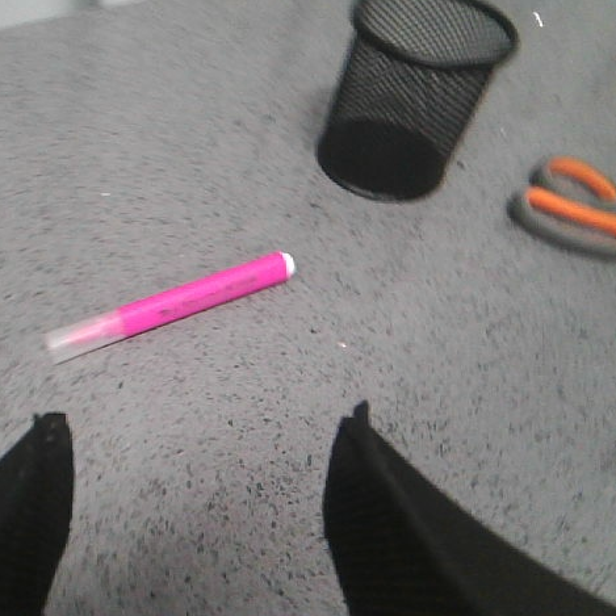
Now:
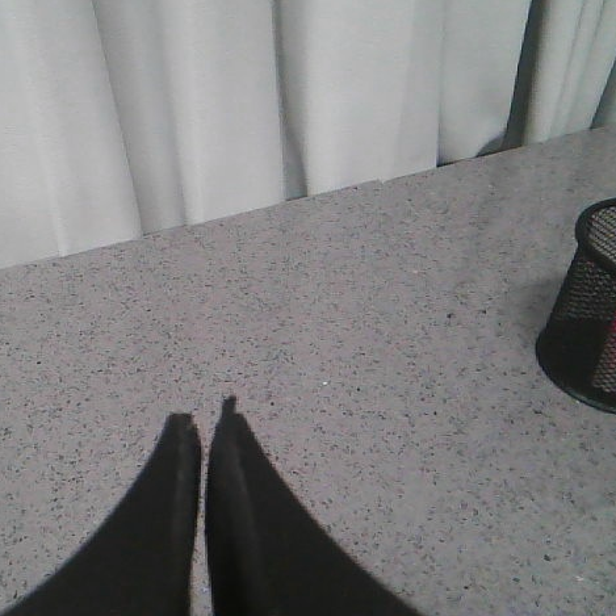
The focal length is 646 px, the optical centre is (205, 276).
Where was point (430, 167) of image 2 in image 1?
out of view
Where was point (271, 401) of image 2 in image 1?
[45, 216]
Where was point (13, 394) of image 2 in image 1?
out of view
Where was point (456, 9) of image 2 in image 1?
out of view
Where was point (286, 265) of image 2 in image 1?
[69, 78]
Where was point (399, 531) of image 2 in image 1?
[174, 324]
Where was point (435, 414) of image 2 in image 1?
[216, 215]
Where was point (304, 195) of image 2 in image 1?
[92, 7]
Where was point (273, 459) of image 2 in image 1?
[43, 272]
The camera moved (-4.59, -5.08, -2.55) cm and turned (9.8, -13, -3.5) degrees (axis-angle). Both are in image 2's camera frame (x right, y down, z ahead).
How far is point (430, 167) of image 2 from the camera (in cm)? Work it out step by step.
In image 1: out of view, so can't triangulate
Estimated depth ≈ 60.0 cm
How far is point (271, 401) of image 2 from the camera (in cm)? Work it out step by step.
In image 1: (45, 216)
Lens distortion: small
Without the rotation = (45, 216) rotated by (-9.8, 13, 3.5) degrees = (196, 322)
Disparity in y = 322 − 401 = -79 px
Pixels from centre = 322 − 276 = 46 px
Depth = (focal length × move down − pixels from centre × move ahead) ÷ disparity = (646 × (-5.08) − 46 × (-2.55)) ÷ (-79) = (-3281.68 − (-117.3)) ÷ (-79) = -3164.38 ÷ (-79) = 40.1 cm
